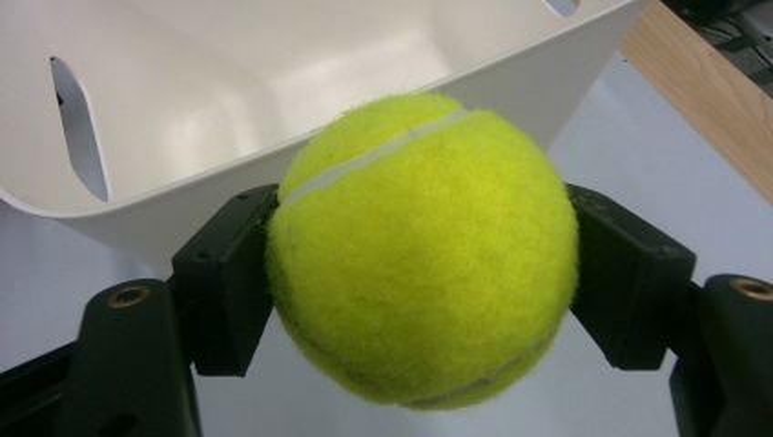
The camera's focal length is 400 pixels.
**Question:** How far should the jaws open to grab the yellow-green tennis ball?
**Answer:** Just about 6.5 centimeters.

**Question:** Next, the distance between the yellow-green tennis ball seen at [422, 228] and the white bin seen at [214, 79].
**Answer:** roughly 27.6 centimeters

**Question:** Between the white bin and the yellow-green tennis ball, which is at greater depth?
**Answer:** It's the white bin.

